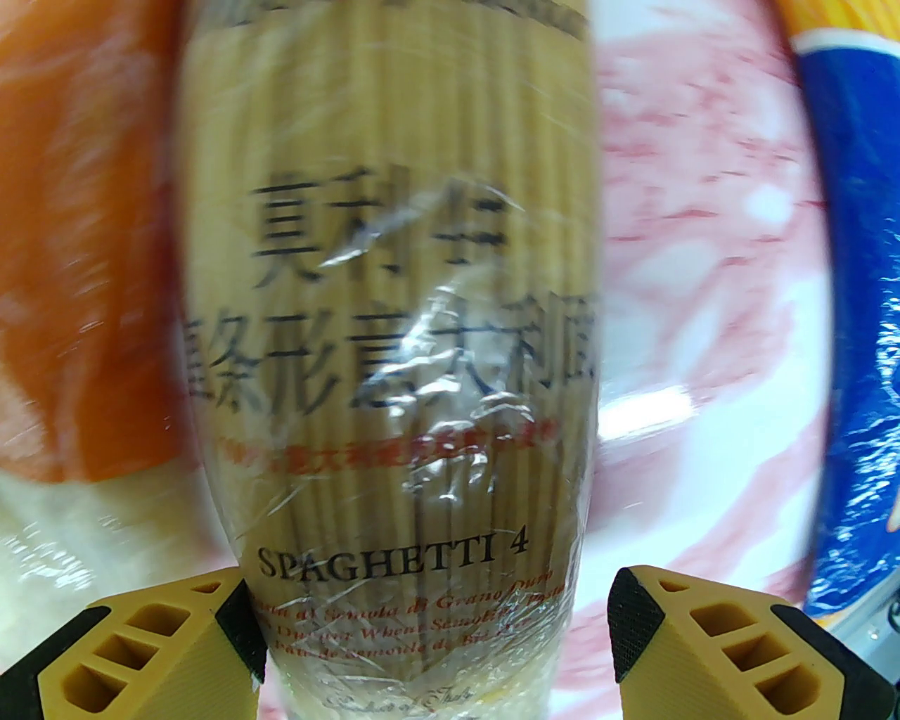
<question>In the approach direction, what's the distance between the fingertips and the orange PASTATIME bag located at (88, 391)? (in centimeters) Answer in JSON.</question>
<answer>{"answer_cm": 0.6}</answer>
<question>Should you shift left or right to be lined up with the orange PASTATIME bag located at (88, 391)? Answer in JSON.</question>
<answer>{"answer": "left"}</answer>
